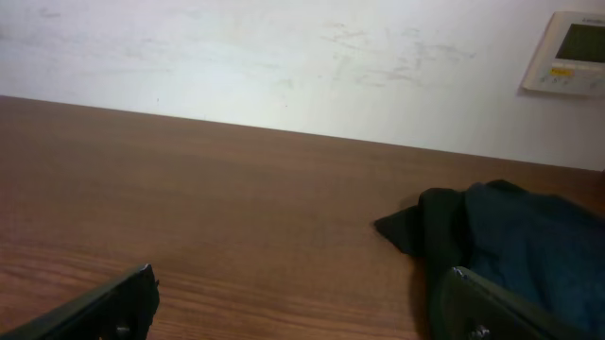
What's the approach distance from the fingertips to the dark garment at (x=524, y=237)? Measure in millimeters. 176 millimeters
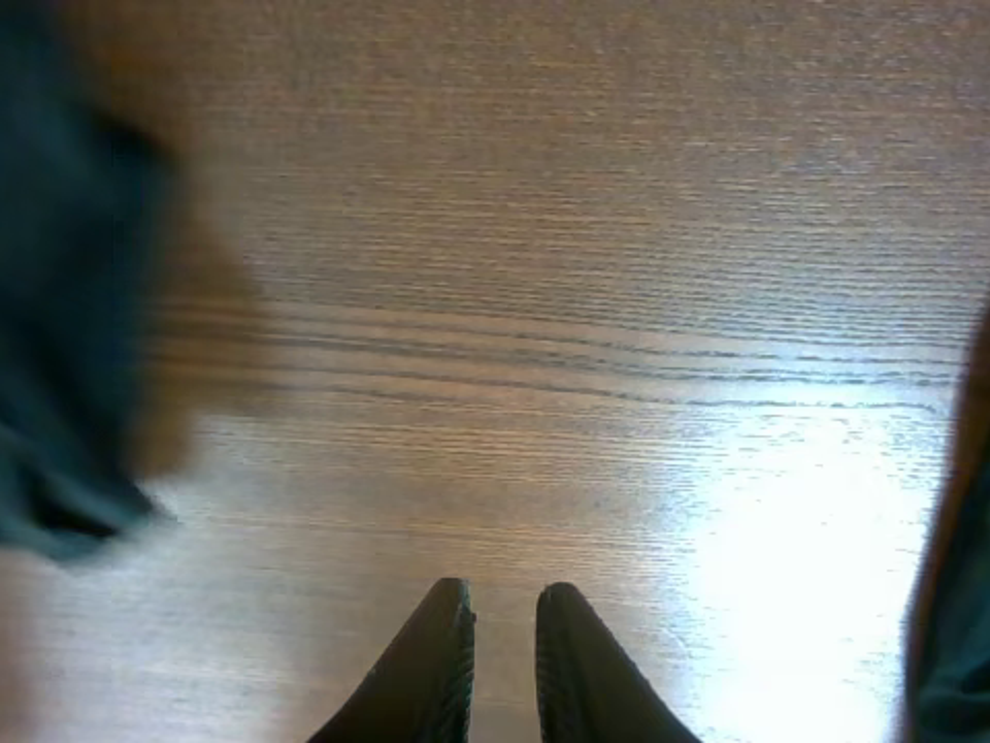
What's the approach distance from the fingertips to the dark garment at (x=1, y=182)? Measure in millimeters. 169 millimeters
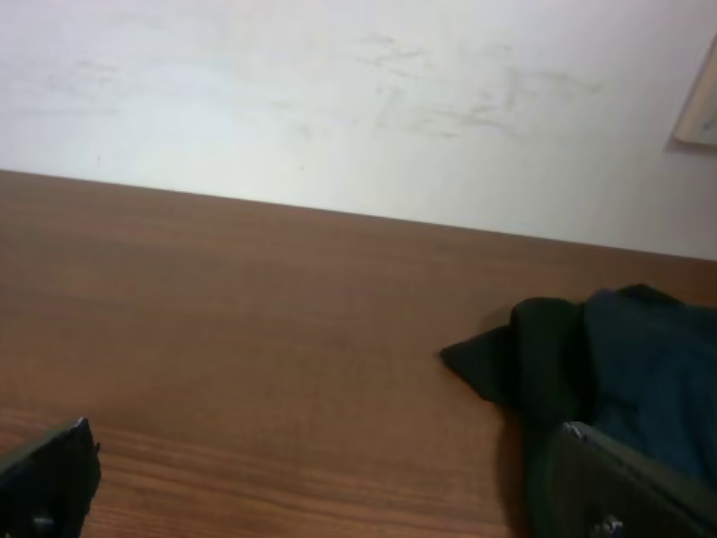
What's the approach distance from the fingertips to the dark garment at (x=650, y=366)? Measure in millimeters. 183 millimeters
